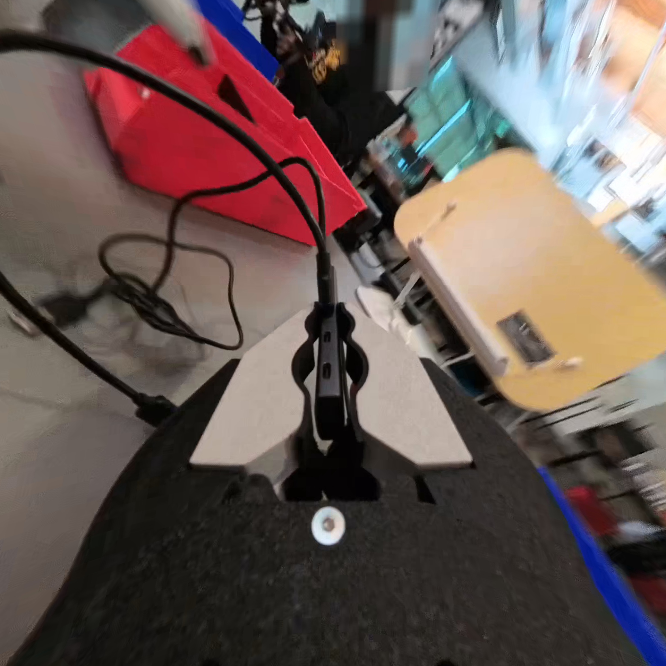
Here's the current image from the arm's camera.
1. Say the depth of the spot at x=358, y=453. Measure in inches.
3.0
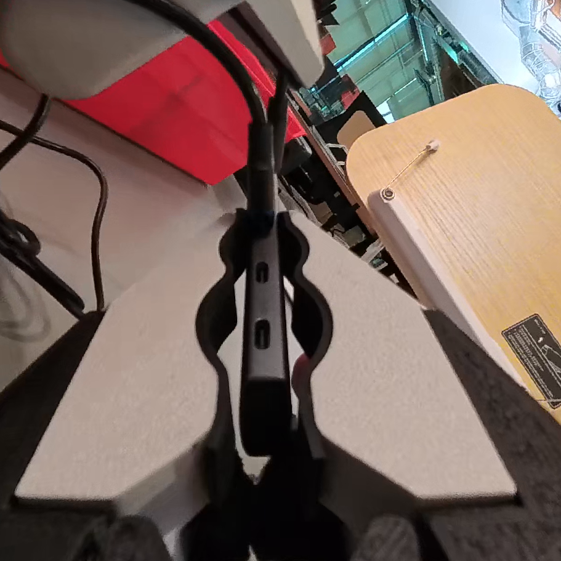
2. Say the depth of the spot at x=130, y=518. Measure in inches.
2.4
